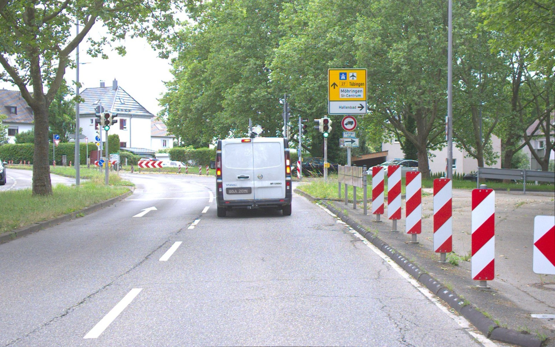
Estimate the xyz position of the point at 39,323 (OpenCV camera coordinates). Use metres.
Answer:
(-2.20, 1.42, 9.21)

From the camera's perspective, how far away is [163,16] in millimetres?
37575

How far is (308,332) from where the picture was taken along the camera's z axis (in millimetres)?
8687

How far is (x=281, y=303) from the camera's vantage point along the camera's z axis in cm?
1030

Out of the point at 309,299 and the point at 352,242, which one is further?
the point at 352,242

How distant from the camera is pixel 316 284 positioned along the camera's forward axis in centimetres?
1181

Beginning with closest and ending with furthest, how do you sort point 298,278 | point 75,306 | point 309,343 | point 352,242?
1. point 309,343
2. point 75,306
3. point 298,278
4. point 352,242

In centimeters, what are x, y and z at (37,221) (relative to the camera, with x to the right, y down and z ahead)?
(-512, 110, 2124)

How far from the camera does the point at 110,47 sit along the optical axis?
34.1 metres

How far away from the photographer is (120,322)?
929 centimetres

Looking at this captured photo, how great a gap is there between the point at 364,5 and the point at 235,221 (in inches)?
1421

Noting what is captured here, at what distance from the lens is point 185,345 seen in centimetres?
812

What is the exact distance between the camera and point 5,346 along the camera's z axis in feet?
26.9

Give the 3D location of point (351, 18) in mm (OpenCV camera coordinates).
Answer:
(4437, -8848, 58167)

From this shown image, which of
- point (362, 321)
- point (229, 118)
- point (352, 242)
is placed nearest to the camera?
point (362, 321)

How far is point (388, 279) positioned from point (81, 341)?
5.10 m

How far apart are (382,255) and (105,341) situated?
292 inches

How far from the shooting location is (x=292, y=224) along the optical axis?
70.7 ft

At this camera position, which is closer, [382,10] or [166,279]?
[166,279]

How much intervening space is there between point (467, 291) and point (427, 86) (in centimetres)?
4732

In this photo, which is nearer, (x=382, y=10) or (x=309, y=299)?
(x=309, y=299)

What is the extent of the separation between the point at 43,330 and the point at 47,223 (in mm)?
12836

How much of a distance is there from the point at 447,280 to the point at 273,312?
2.51 m
